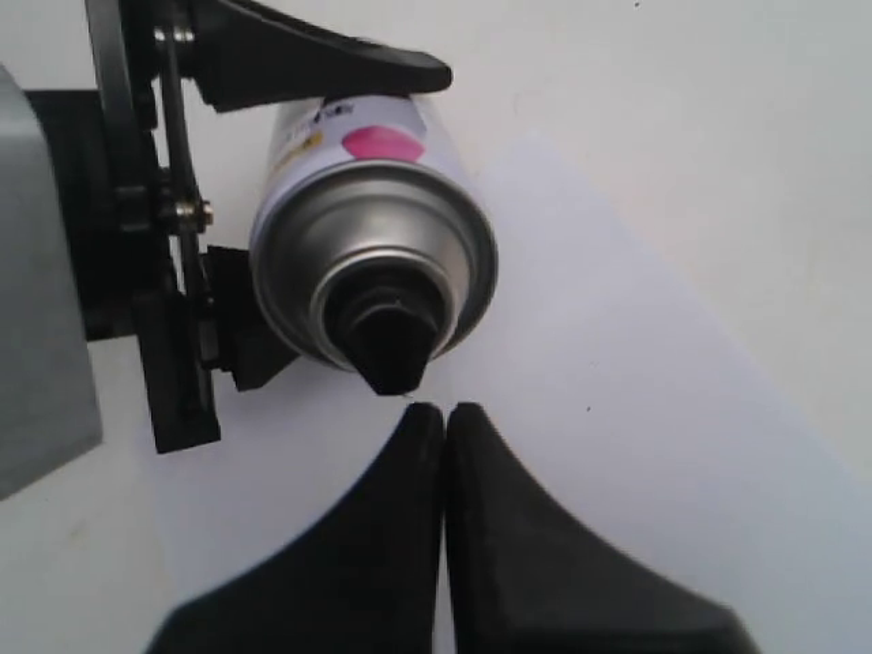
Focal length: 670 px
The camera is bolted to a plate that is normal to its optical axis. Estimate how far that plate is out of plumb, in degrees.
58

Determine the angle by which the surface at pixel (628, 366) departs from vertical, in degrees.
90

